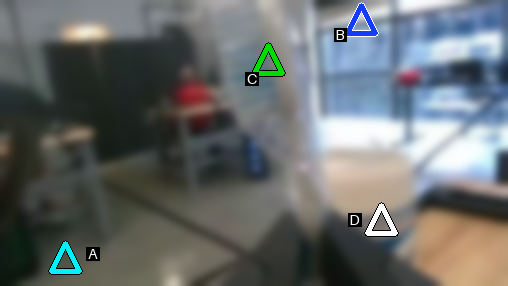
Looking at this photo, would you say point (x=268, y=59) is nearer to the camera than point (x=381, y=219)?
yes
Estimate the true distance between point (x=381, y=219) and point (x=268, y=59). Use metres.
Around 0.20 m, point to point.
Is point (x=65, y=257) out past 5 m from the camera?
no
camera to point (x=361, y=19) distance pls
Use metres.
Point (x=361, y=19) sits about 5.12 m away.
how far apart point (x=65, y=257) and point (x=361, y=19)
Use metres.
Somewhere around 4.62 m.
